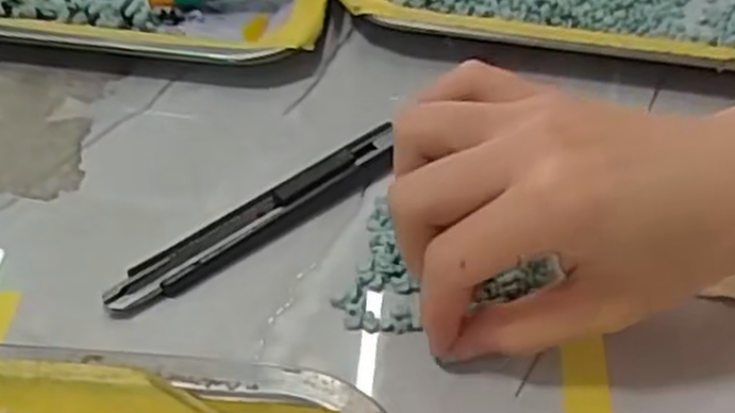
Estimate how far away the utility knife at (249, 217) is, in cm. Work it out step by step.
Edge pixels: (105, 309), (392, 144)
Actual span across the line of sight ≈ 12.5 cm
Apparent span = √((392 - 105)² + (309 - 144)²) = 331 px
Focal length ≈ 860 px
Depth = focal length · actual span / apparent span = 860 · 12.5 / 331 = 32.5 cm
